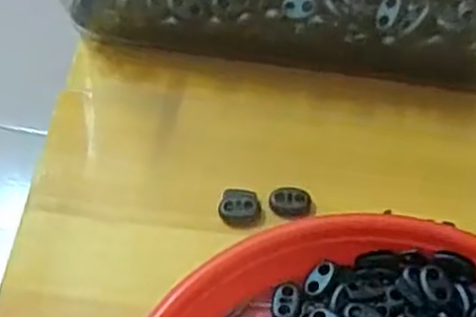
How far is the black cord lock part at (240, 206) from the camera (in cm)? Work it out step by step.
Opposite edges: (217, 209), (262, 209)
Real size ≈ 2.4 cm
Size in pixels = 262 - 217 = 45 px
Focal length ≈ 730 px
Distance = focal length · real size / size in pixels = 730 · 2.4 / 45 = 38.9 cm
